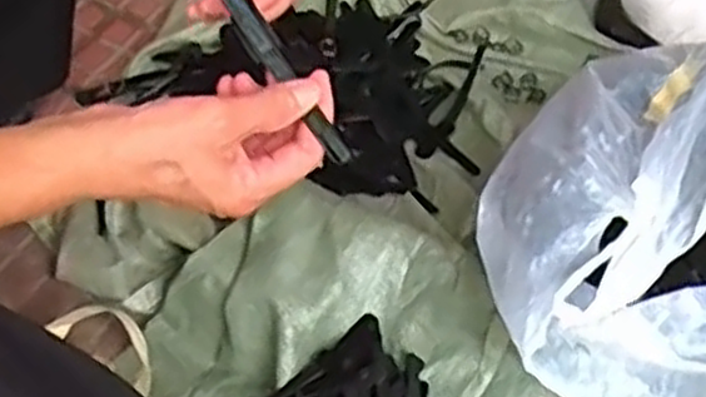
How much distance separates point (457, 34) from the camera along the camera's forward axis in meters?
0.953

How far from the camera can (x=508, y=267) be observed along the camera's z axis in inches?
26.61

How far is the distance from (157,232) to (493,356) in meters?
0.309

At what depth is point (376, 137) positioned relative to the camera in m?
0.874

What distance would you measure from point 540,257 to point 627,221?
0.067m

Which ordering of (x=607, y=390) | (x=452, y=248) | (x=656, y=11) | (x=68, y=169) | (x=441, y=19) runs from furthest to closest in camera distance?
(x=441, y=19), (x=656, y=11), (x=452, y=248), (x=607, y=390), (x=68, y=169)

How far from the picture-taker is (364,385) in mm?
695

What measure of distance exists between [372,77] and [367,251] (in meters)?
0.212

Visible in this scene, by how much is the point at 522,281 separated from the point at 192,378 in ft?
0.979

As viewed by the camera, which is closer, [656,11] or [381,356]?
[381,356]

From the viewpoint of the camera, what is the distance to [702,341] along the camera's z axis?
62.8 cm

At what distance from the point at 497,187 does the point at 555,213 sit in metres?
0.067

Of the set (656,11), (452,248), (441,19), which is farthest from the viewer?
(441,19)

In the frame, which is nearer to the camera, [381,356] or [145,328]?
[381,356]

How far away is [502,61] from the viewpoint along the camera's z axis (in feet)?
3.062

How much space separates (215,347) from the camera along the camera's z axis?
778mm

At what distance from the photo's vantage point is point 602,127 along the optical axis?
0.694 m

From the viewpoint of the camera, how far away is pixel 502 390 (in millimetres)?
707

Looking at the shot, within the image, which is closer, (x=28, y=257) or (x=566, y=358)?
(x=566, y=358)

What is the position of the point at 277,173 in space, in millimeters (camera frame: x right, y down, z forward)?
(-39, -13, 473)

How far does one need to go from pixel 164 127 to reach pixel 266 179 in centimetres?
5.8

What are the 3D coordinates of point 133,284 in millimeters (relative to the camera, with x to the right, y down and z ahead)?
(-191, 76, 810)

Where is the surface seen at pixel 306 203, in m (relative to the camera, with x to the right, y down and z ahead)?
(-0.039, 0.004, 0.765)
